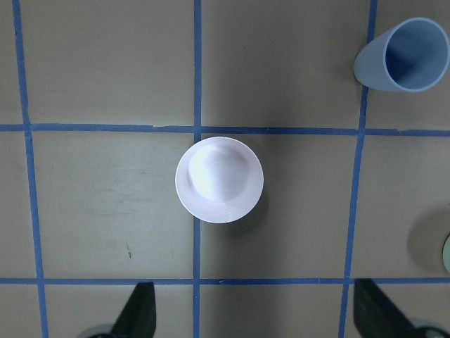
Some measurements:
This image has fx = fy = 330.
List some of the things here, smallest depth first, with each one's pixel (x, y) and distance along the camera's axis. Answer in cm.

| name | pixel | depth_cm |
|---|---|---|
| blue cup | [413, 55] | 41.6 |
| white bowl | [219, 179] | 48.4 |

